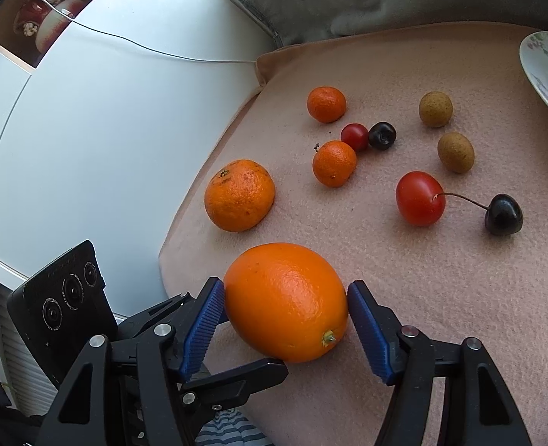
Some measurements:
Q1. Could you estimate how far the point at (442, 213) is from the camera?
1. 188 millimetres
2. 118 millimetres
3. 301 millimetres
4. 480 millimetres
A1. 2.

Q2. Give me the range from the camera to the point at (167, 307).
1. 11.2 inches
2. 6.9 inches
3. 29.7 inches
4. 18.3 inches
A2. 2.

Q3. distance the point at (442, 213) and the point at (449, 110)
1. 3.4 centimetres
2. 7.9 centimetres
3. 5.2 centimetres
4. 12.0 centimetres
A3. 2.

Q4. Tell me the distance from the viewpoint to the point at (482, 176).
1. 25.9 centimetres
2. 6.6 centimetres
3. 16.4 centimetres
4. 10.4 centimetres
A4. 4.

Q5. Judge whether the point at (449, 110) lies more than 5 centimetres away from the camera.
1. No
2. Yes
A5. 2.

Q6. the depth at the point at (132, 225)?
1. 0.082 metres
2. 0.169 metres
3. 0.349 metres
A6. 3.

